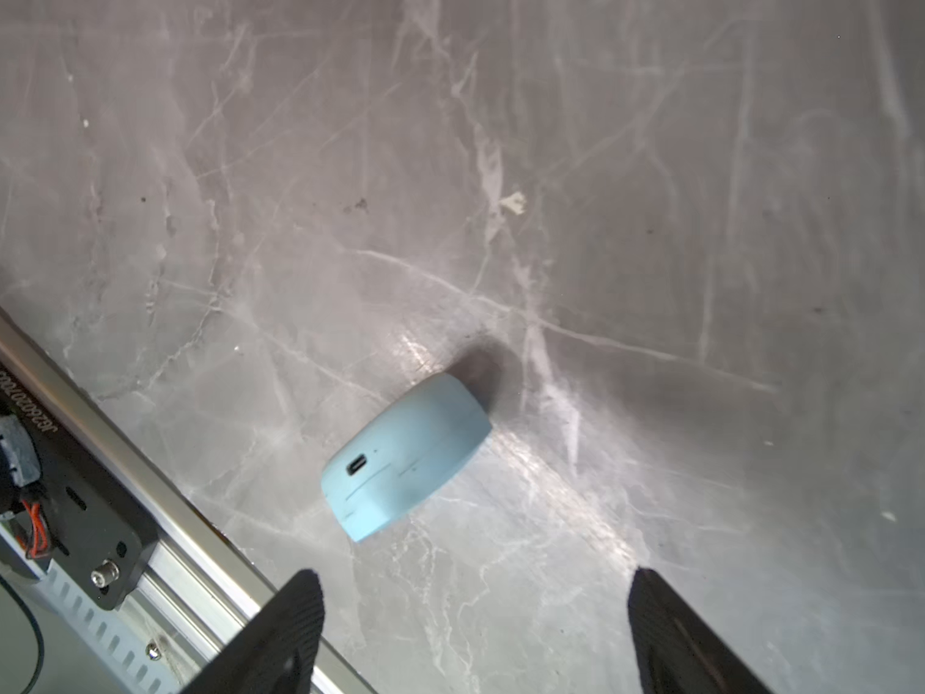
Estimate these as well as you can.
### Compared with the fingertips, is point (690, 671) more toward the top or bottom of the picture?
bottom

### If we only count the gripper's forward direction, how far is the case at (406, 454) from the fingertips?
0.027 meters

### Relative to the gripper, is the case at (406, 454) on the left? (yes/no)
yes

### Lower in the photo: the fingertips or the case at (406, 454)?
the fingertips

